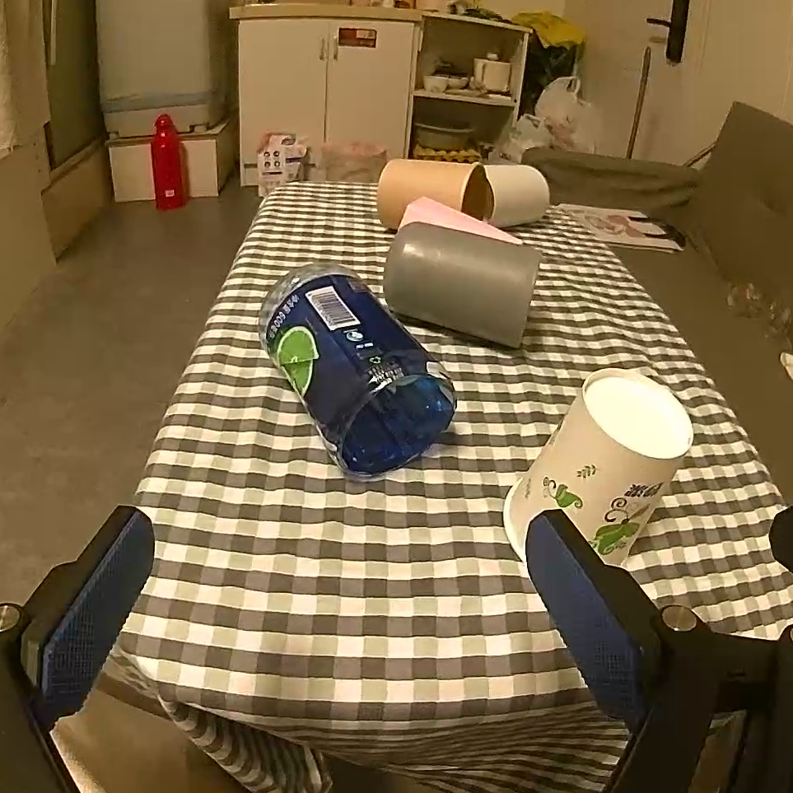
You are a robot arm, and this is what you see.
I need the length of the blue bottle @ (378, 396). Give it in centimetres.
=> 11.9cm.
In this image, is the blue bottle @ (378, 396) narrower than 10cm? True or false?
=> True.
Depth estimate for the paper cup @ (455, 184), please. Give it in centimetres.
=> 41.8cm.
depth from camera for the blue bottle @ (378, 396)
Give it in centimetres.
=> 21.7cm.
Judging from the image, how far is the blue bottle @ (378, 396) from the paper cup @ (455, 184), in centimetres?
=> 28.2cm.
